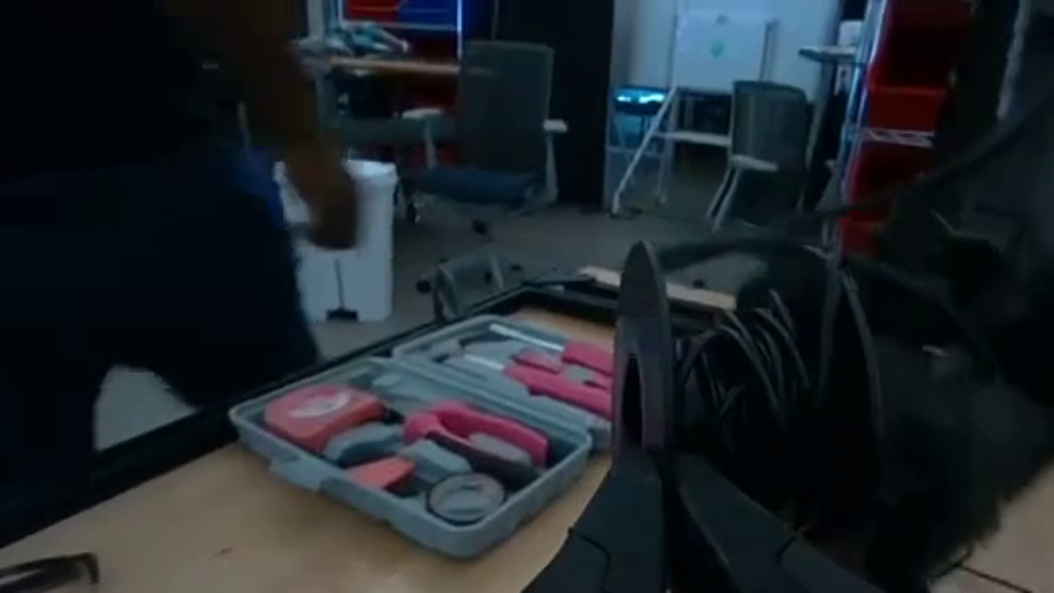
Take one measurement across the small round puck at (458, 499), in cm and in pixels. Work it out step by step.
Actual size ≈ 4.0 cm
Edge pixels: (427, 499), (504, 499)
Size in pixels = 504 - 427 = 77 px
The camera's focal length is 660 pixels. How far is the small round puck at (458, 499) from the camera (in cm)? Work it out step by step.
Distance from the camera = focal length * actual size / size in pixels = 660 * 4.0 / 77 = 34.3 cm
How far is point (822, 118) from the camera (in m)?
3.16
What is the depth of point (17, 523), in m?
0.32
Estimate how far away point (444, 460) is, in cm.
37.8
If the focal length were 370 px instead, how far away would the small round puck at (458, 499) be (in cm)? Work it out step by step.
Distance from the camera = focal length * actual size / size in pixels = 370 * 4.0 / 77 = 19.2 cm
